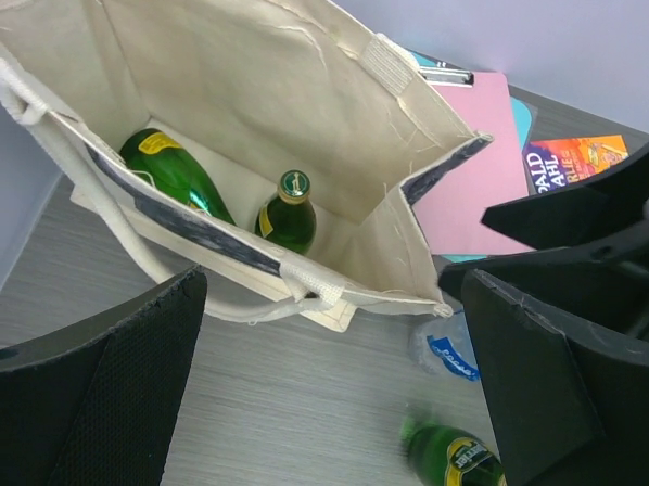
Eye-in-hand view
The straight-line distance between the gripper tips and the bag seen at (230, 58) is 12.1 inches.
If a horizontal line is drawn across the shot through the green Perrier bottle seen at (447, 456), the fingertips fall above it.
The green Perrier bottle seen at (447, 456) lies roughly 13.0 inches from the fingertips.
